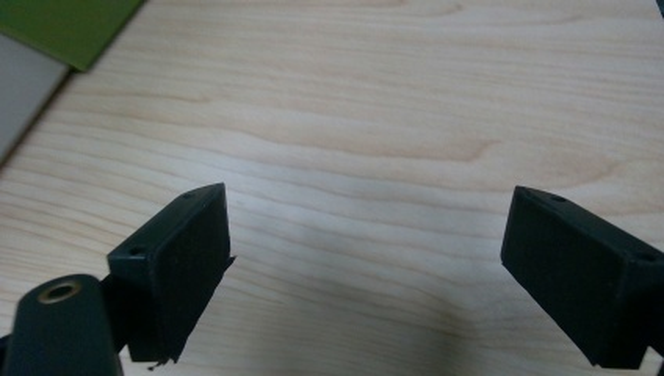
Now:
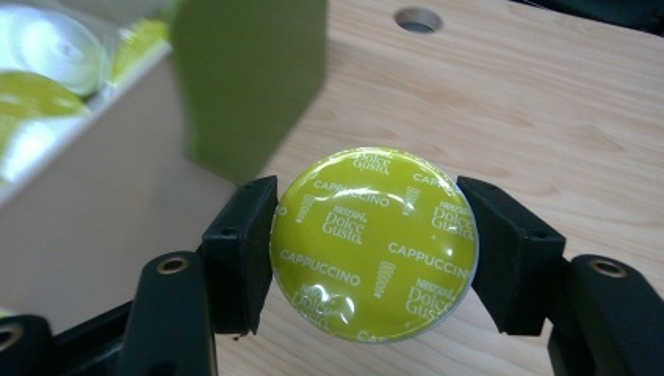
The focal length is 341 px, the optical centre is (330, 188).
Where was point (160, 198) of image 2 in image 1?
out of view
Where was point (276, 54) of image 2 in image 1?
out of view
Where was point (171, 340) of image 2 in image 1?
on the gripper
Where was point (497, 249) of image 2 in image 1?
on the gripper
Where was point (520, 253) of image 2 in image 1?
on the gripper
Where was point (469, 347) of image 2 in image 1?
[363, 178]
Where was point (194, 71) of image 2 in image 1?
out of view
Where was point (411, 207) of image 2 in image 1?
out of view
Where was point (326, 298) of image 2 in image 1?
out of view
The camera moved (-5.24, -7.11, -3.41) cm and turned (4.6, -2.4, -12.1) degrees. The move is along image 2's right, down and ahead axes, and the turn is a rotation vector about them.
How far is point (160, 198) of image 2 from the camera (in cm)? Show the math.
In image 1: out of view, so can't triangulate
Depth ≈ 14.6 cm
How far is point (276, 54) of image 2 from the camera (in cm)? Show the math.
In image 1: out of view, so can't triangulate
Depth ≈ 18.7 cm
